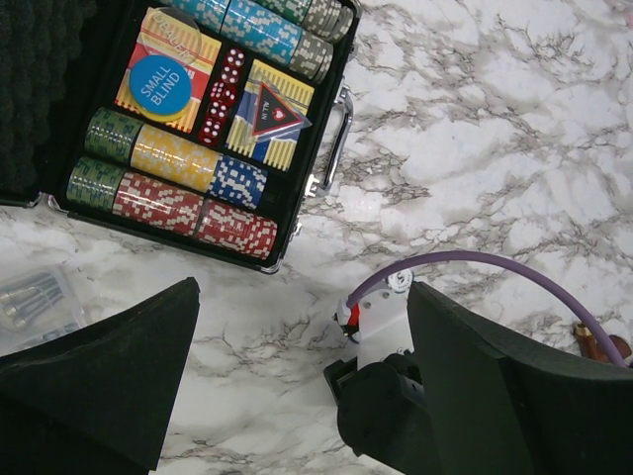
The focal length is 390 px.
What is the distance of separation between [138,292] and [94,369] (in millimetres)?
316

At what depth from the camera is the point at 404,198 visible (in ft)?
1.551

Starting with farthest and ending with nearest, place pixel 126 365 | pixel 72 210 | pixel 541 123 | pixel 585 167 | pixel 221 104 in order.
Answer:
pixel 585 167
pixel 541 123
pixel 221 104
pixel 72 210
pixel 126 365

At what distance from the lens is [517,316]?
1.818ft

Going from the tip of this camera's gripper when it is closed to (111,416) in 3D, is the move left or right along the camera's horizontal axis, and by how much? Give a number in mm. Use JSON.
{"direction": "left", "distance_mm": 41}

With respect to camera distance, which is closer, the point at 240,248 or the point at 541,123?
the point at 240,248

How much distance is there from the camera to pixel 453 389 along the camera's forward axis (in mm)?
99

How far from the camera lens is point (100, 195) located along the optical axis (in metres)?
0.313

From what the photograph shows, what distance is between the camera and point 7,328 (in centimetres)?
32.5

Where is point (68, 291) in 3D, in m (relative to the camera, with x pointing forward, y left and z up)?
(0.341, 0.223, -0.044)

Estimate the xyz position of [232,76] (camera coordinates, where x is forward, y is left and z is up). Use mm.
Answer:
(363, 81, 156)

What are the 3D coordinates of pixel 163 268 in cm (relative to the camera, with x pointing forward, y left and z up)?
(37.7, 15.2, -2.6)

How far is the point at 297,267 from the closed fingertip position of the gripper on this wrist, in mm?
278

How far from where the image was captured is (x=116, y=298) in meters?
0.362

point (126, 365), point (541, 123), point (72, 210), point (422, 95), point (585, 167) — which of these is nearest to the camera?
point (126, 365)

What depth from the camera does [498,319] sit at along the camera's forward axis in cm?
54.1

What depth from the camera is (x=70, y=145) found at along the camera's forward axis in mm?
310

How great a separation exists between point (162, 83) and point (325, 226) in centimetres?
21.3

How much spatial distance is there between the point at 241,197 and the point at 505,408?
31.4 cm

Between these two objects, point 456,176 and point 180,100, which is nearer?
point 180,100

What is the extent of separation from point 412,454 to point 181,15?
0.387 m

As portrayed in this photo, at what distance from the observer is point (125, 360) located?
0.094 metres

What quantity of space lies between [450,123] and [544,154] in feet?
0.568

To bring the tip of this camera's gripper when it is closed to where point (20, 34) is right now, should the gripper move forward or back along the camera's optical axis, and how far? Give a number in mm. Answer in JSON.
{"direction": "forward", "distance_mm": 80}

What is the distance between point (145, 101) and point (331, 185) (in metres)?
0.199

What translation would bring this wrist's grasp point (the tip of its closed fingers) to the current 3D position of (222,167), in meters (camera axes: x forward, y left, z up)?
(0.197, 0.080, 0.085)

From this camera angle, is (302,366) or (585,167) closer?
(302,366)
